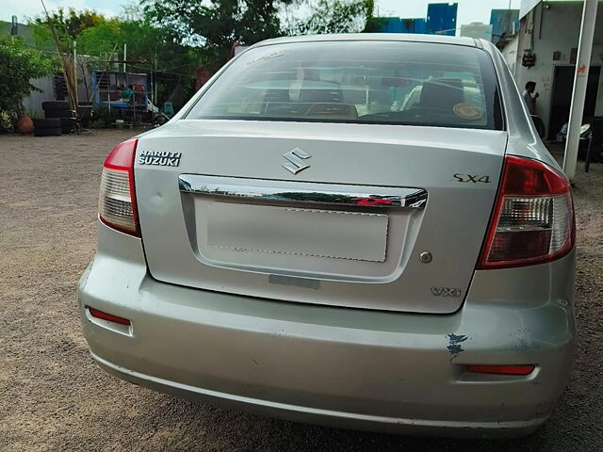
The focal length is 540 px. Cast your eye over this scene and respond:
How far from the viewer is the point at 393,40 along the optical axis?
2.54 meters

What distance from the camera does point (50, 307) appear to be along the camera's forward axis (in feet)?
10.6

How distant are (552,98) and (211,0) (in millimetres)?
18836

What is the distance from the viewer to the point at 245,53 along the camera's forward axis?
2773 millimetres

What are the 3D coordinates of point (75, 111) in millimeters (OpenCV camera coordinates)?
(-7165, -3635, 17031)

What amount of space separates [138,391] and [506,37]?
2147cm

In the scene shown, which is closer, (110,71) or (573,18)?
(573,18)

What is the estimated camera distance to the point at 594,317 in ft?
10.6

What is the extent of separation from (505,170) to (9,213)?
17.9 ft

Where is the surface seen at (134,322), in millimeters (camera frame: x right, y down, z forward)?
(-535, 309, 1717)

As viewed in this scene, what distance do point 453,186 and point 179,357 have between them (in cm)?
97

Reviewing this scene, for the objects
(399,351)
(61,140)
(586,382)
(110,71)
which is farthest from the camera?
(110,71)

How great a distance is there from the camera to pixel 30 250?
14.3 ft

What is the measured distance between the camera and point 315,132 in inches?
67.9

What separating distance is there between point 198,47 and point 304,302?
95.5 feet

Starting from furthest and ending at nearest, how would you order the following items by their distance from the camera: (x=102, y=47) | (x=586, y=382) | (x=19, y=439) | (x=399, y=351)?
1. (x=102, y=47)
2. (x=586, y=382)
3. (x=19, y=439)
4. (x=399, y=351)

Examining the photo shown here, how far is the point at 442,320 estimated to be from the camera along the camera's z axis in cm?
154

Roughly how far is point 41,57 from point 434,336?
19880 millimetres

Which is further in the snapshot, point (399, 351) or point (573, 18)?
point (573, 18)

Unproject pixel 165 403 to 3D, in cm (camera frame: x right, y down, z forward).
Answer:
(-59, 77, 231)

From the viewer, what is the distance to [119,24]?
31766 mm

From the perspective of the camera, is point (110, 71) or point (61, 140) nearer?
point (61, 140)

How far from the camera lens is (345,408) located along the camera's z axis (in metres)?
1.57
